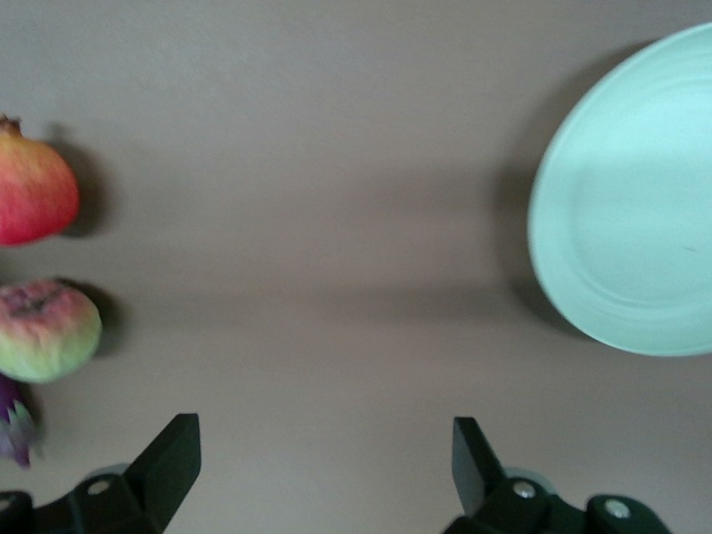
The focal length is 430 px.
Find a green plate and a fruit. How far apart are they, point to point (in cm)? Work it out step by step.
Green plate: at (621, 205), depth ≈ 30.8 cm
Fruit: at (50, 322), depth ≈ 31.7 cm
Offset across the image ≈ 42.7 cm
Depth offset = 31.7 − 30.8 = 0.9 cm
Straight-line distance = √(offset across the image² + depth offset²) = √(42.7² + 0.9²) = 42.7 cm
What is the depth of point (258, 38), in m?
0.292
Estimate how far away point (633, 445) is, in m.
0.381
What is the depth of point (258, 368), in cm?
37.9
